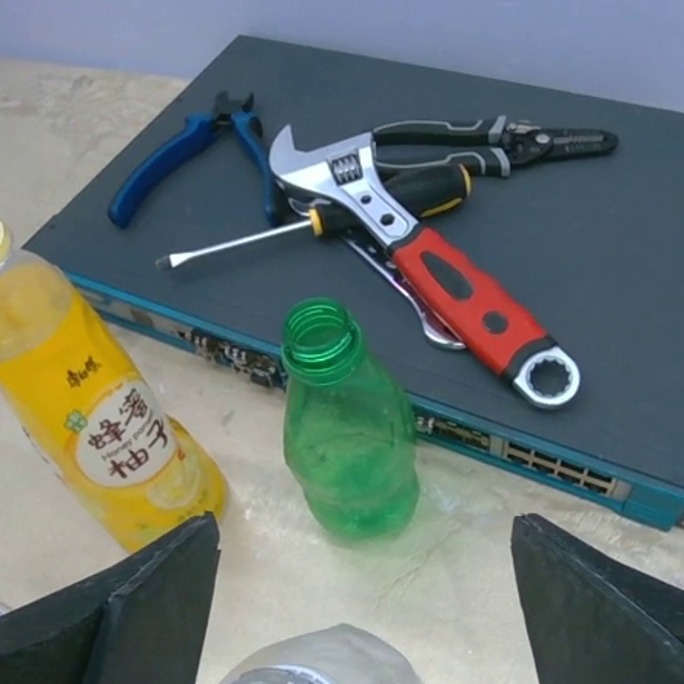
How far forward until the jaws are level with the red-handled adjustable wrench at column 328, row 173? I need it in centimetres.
30.8 cm.
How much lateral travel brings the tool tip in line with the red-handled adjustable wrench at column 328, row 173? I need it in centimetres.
Left: 2.2 cm.
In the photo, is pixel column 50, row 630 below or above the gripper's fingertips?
Below.
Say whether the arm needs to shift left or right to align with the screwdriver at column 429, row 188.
Right.
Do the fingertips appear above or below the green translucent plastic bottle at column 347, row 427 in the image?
Below.
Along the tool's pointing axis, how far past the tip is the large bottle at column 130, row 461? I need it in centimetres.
10.3 cm.
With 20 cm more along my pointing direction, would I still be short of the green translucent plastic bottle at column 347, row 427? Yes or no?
No.
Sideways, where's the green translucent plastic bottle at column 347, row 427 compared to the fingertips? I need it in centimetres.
Left: 0.8 cm.
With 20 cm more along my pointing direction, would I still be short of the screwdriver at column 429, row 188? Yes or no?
Yes.
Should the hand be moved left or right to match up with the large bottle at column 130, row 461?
Left.
